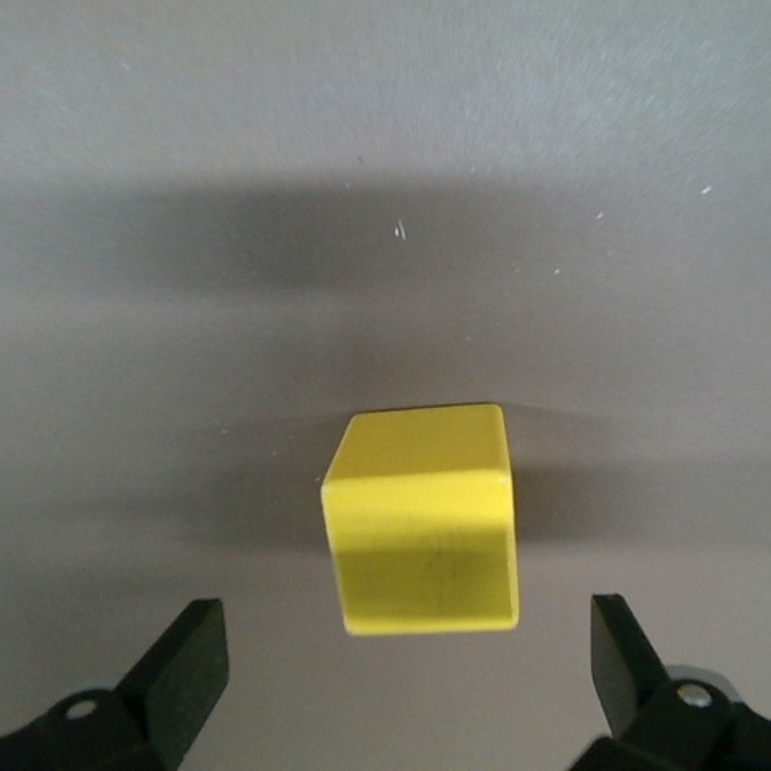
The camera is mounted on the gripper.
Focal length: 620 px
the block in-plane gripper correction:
0.2 centimetres to the right, 3.3 centimetres up
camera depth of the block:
16.4 centimetres
